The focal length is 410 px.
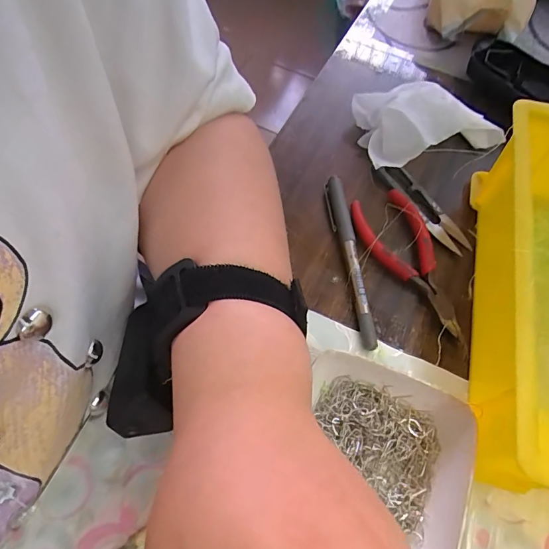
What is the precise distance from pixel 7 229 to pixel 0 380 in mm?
56

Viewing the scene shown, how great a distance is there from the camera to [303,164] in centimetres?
34.3

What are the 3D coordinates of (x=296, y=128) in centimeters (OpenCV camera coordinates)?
(2.0, -13.4, 37.6)

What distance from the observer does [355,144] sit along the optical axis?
35.5 centimetres

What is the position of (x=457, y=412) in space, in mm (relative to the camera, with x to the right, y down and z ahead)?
(103, 77, 230)

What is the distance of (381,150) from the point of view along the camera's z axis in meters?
0.332

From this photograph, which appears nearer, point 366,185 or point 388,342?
point 388,342

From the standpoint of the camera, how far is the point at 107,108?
6.94 inches

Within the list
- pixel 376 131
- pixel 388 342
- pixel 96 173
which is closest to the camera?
pixel 96 173

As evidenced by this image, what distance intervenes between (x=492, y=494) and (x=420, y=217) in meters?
0.186

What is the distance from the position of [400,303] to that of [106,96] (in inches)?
8.51

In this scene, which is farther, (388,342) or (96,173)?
(388,342)

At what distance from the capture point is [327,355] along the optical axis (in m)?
0.243

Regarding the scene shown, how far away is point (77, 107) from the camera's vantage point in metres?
0.162

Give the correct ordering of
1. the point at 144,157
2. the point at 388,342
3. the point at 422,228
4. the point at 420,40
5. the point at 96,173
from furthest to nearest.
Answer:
the point at 420,40
the point at 422,228
the point at 388,342
the point at 144,157
the point at 96,173

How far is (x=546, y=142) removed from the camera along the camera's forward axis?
291 mm

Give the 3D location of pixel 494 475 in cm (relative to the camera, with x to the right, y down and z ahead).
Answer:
(12.1, 11.1, 22.6)

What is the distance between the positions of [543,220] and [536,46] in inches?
10.24

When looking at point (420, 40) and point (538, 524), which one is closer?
point (538, 524)

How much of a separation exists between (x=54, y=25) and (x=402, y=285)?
0.791 feet

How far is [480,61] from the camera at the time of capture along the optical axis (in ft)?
1.251

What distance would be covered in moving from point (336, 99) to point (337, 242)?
0.158m

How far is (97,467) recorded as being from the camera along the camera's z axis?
227mm
